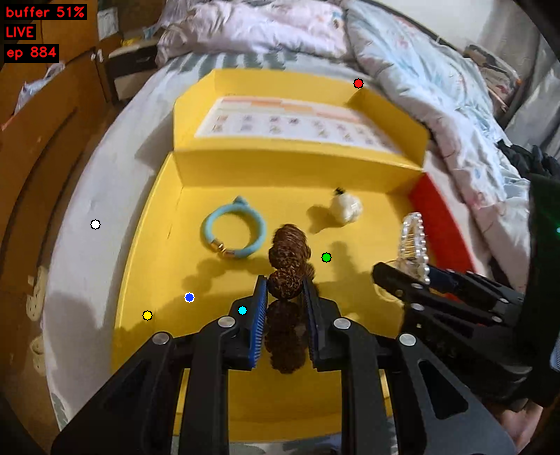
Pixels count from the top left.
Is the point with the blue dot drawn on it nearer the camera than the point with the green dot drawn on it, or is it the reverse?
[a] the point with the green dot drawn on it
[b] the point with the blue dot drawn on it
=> [b]
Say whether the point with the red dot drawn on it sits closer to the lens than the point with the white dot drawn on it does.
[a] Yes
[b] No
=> [b]
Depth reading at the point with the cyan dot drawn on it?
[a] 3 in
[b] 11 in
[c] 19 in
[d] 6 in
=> [a]
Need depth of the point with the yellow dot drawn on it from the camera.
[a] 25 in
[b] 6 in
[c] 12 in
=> [b]
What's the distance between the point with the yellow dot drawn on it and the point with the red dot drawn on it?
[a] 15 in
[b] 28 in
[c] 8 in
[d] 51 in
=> [b]
